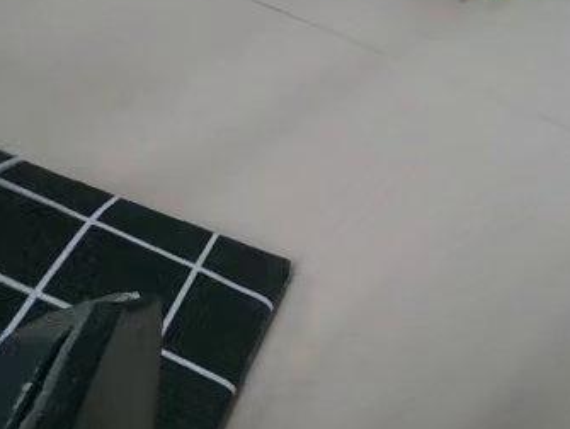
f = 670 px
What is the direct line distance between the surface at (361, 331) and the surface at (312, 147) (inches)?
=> roughly 3.9 in
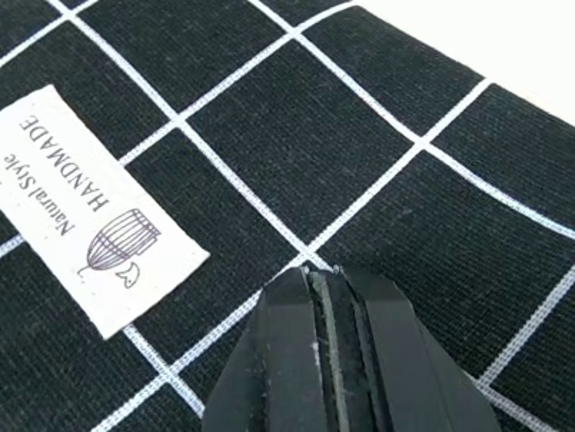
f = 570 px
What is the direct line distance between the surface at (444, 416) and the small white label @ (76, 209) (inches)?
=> roughly 3.1 in
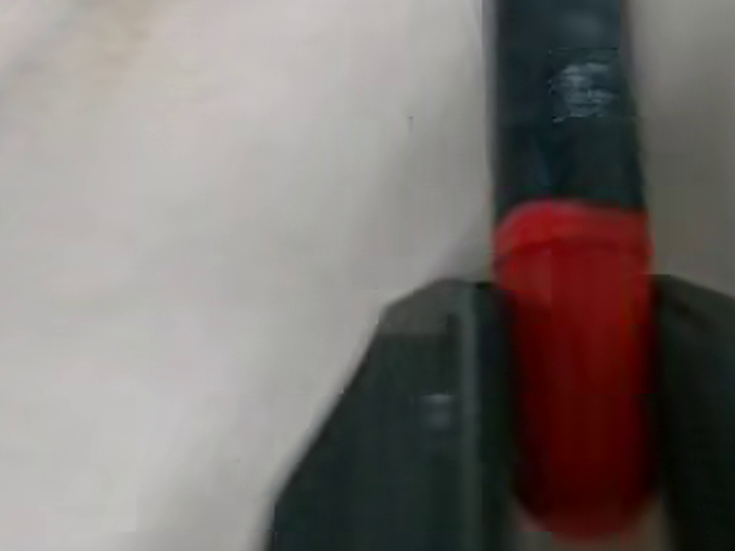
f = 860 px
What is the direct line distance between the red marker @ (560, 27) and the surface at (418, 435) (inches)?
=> roughly 1.9 in
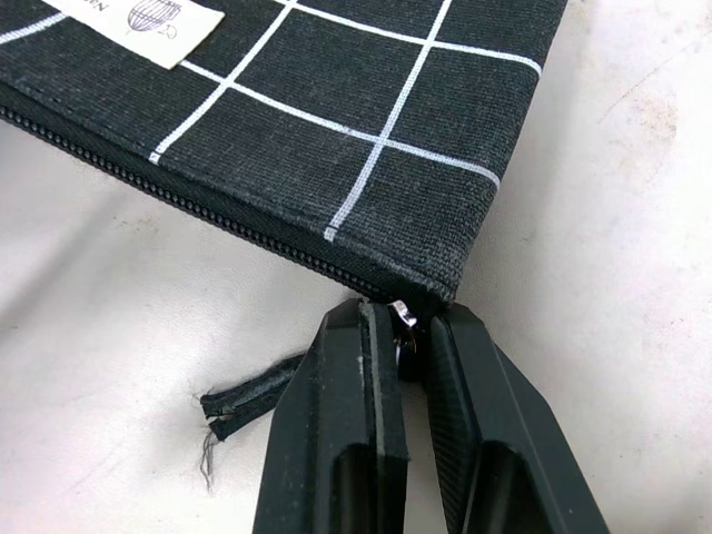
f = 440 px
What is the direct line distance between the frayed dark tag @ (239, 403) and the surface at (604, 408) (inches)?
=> roughly 3.3 in
